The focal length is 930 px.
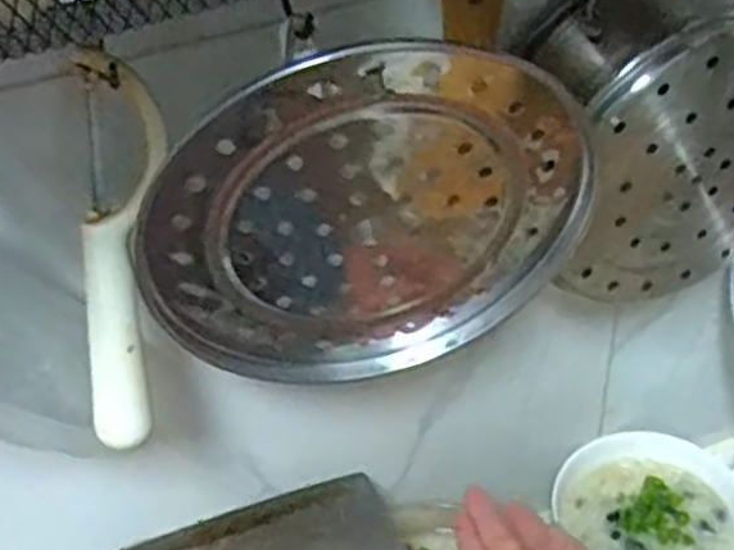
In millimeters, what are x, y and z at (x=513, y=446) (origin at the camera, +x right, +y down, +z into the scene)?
(101, 118, 637)

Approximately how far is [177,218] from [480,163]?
0.12 meters

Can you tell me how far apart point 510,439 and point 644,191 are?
0.25m

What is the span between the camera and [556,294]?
0.54 metres

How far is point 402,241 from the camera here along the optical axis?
1.314 feet

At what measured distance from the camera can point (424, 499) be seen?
62.4 centimetres

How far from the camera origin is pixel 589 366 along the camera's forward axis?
0.60 meters

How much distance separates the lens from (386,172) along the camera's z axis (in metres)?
0.37

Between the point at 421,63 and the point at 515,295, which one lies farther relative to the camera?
the point at 515,295

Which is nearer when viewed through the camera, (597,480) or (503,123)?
(503,123)

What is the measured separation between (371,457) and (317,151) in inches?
11.19

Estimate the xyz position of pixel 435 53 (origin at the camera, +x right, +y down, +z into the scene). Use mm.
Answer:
(24, -78, 330)

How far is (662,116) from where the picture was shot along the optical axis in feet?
1.32

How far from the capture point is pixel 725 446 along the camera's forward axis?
71.9 centimetres

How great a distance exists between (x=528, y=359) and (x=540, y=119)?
23.8 cm

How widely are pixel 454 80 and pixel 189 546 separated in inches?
10.87

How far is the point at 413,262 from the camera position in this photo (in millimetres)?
413

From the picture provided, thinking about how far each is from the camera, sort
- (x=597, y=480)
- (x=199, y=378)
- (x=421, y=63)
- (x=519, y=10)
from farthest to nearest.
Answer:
(x=597, y=480), (x=199, y=378), (x=519, y=10), (x=421, y=63)

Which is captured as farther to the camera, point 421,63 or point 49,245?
point 49,245

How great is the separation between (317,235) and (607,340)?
0.909ft

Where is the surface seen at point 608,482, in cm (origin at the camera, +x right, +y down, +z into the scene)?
(17.0, 14.6, 65.4)

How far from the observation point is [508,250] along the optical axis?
0.42 metres

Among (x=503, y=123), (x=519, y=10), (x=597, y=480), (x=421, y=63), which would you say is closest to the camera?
(x=421, y=63)
